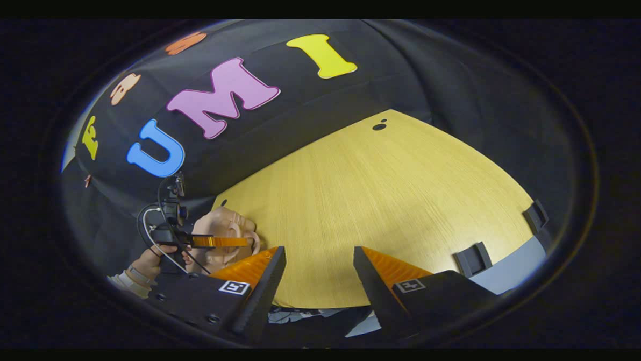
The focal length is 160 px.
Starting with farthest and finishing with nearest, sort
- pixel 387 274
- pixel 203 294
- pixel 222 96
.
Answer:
pixel 222 96, pixel 387 274, pixel 203 294

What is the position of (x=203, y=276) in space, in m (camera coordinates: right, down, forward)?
(-0.073, 0.065, 0.061)

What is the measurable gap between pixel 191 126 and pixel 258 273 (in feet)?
2.24

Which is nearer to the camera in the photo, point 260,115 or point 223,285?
point 223,285

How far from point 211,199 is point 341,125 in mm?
848

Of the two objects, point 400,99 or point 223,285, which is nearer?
point 223,285

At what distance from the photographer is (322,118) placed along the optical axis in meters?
0.63

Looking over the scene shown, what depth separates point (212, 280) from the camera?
2.38 inches

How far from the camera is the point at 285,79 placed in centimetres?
44.8

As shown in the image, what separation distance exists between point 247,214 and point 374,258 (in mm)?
584

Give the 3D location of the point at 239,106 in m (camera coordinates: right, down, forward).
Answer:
(-0.289, -0.321, 0.476)

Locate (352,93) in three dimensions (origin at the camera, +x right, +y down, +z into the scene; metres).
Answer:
(0.132, -0.403, 0.554)

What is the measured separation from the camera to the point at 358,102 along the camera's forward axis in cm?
59.4

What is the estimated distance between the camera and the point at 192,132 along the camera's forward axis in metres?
0.47

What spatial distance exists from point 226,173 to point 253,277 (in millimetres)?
753

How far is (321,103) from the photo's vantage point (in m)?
0.57

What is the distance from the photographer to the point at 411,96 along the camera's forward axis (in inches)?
22.65

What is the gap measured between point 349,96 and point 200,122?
0.60 meters

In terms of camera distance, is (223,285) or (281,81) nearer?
(223,285)

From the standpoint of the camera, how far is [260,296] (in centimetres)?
6.3

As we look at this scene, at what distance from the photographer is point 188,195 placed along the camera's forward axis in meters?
0.67

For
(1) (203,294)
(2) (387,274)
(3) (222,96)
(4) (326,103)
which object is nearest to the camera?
(1) (203,294)

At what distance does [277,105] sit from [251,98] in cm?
10.8
